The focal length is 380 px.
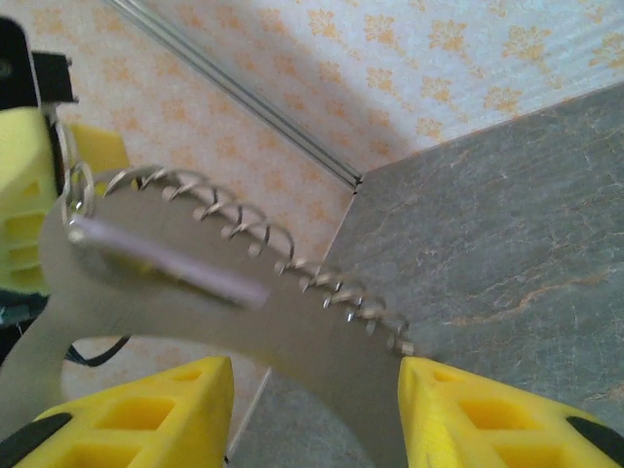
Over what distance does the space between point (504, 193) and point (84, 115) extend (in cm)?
70.2

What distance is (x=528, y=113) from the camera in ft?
1.74

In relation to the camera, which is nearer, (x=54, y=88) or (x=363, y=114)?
(x=54, y=88)

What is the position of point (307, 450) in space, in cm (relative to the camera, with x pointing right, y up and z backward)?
(-1.1, -30.1, -51.7)

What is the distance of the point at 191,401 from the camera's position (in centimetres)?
6.8

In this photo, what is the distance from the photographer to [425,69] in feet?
1.82

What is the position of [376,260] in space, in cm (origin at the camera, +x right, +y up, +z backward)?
(10.1, -5.0, -63.3)

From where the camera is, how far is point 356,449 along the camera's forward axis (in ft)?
1.48

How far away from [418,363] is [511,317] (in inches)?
13.84

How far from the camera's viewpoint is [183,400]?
6.9cm

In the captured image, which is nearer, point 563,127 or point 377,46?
point 563,127

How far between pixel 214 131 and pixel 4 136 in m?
0.72

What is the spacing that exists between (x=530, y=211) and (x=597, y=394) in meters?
0.21

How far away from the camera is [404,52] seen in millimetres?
545

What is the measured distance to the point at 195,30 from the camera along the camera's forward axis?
0.72 metres

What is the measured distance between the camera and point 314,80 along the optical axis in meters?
0.69

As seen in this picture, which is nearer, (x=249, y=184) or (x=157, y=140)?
(x=157, y=140)

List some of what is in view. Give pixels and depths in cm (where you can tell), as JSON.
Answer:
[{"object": "wire coil", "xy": [292, 242]}, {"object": "small metal ring", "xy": [78, 190]}, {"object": "lilac key", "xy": [166, 258], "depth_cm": 9.7}]
